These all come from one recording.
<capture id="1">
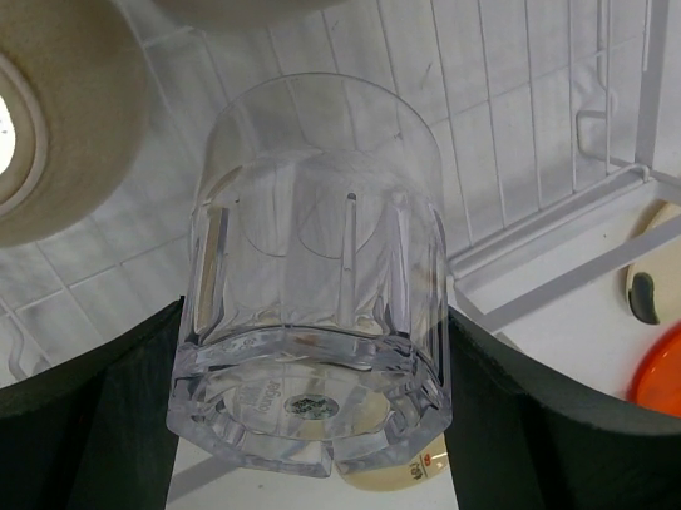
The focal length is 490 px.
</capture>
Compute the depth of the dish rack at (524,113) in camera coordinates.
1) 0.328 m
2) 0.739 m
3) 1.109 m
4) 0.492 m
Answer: 1) 0.328 m
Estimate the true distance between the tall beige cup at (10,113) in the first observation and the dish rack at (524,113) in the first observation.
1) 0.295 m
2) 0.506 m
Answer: 1) 0.295 m
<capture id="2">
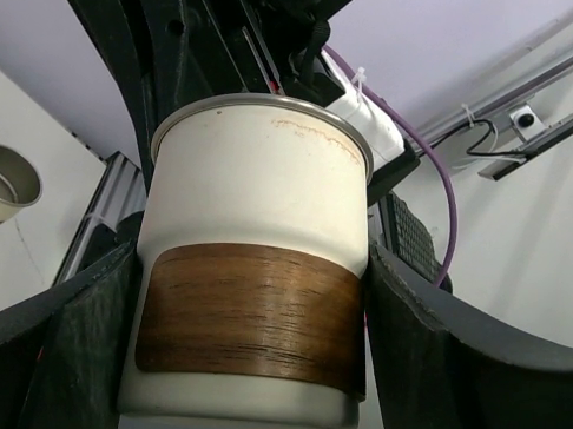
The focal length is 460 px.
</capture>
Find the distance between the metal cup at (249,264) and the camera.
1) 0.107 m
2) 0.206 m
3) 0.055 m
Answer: 1) 0.107 m
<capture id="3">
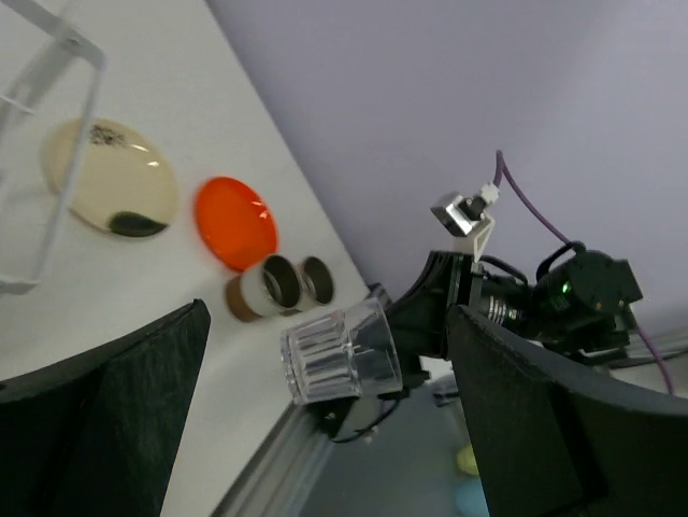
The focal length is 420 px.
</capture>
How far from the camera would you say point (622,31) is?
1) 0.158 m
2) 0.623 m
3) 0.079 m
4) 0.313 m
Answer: 2) 0.623 m
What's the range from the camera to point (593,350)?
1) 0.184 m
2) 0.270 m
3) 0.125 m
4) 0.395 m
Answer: 4) 0.395 m
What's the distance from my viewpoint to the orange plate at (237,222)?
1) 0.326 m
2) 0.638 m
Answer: 2) 0.638 m
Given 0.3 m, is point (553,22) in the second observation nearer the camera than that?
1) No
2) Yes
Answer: 1) No
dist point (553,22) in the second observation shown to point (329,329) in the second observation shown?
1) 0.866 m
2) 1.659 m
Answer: 1) 0.866 m
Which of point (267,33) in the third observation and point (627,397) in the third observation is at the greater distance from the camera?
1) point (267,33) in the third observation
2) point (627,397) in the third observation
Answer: 1) point (267,33) in the third observation
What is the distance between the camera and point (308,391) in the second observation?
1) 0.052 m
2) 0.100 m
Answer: 2) 0.100 m
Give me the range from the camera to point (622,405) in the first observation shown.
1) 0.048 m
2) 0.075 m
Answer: 2) 0.075 m
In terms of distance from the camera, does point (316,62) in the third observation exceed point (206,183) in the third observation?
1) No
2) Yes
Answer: 2) Yes
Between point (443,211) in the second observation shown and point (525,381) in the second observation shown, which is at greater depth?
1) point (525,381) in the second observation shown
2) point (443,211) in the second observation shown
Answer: 2) point (443,211) in the second observation shown
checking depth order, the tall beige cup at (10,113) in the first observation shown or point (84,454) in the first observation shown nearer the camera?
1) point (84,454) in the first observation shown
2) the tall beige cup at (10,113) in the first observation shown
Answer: 1) point (84,454) in the first observation shown
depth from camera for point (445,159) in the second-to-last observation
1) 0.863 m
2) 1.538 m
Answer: 1) 0.863 m
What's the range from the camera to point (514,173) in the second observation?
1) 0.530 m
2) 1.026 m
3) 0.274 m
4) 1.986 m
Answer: 2) 1.026 m
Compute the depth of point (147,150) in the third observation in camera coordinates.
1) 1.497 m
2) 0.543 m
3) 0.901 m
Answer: 2) 0.543 m
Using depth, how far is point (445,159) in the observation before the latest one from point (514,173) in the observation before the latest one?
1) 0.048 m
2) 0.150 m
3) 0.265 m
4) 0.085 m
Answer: 3) 0.265 m
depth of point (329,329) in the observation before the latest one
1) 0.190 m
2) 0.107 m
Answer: 2) 0.107 m
